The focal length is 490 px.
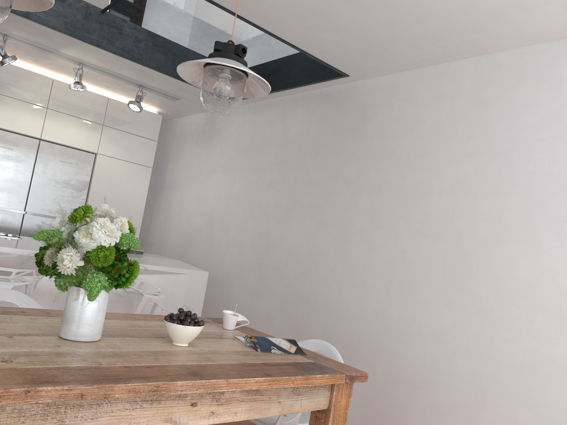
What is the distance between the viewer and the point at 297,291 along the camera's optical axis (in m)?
3.82

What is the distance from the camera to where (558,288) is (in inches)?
95.7

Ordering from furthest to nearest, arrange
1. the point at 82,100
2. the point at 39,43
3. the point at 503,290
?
the point at 82,100 > the point at 39,43 > the point at 503,290

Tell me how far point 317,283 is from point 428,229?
3.26 feet

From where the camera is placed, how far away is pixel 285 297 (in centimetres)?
390

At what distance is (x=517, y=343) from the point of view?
2.53m

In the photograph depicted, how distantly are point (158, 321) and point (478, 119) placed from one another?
214cm

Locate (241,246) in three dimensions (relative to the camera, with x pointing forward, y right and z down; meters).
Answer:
(4.48, -0.39, 0.31)

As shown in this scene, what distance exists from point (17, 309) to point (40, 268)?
1.47 feet

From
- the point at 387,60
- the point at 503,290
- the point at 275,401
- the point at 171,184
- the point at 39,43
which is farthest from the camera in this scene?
the point at 171,184

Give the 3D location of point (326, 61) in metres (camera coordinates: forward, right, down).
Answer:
(3.48, 0.31, -1.07)

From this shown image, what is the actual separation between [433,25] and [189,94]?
2.75m

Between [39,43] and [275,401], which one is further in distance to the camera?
[39,43]

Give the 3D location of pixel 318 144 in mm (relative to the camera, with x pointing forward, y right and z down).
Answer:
(3946, 283, -550)

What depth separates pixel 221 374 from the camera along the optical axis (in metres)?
1.45

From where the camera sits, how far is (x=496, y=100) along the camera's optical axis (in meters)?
2.86

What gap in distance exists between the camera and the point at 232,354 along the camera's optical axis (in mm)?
1745

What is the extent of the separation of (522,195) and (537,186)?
0.29 feet

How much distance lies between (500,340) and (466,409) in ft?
1.41

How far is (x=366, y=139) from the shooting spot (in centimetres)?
357

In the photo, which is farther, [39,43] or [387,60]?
[39,43]

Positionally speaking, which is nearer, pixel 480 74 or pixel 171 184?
pixel 480 74

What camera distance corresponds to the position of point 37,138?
485cm
